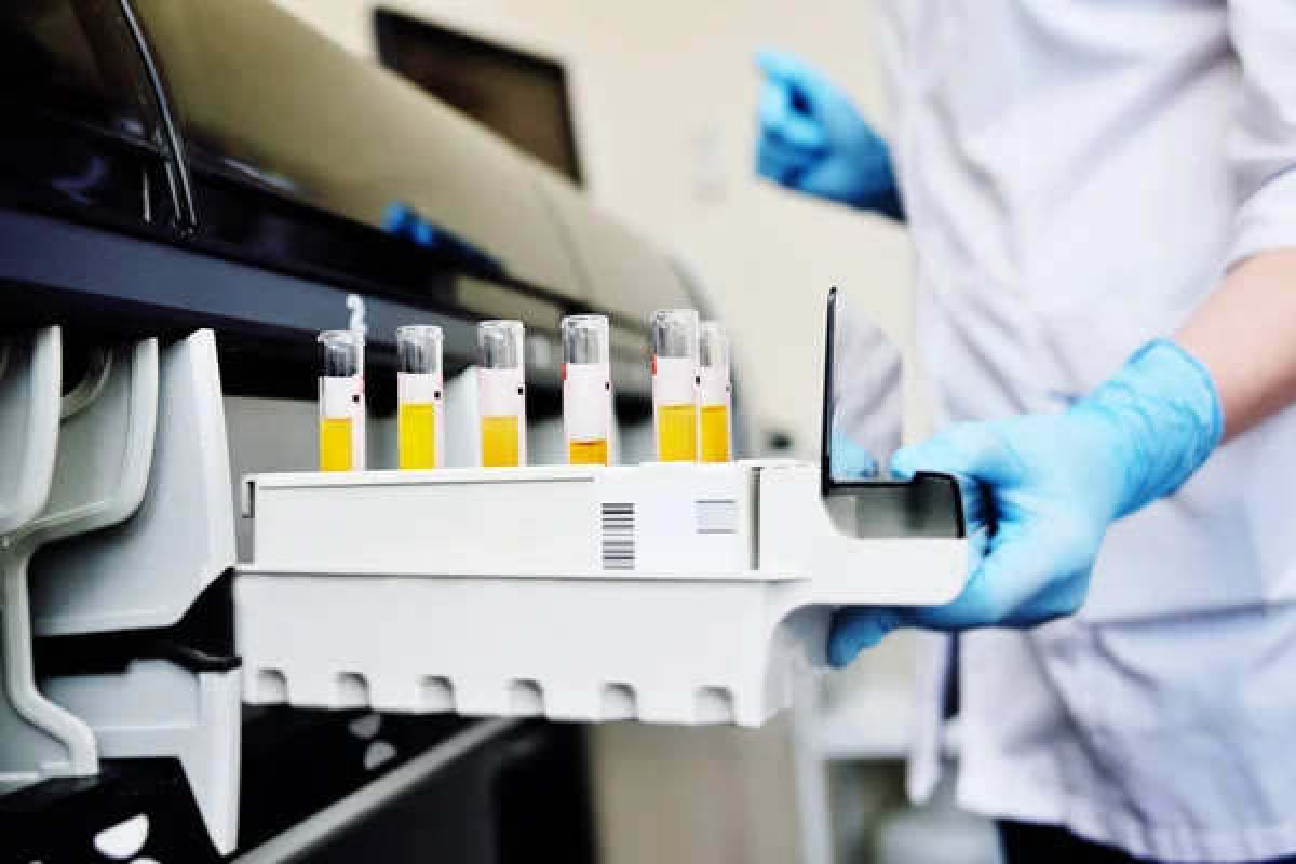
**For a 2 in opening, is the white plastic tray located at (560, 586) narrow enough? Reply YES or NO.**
NO

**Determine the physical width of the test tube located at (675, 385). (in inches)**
0.6 in

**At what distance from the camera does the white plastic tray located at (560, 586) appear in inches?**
22.4 in

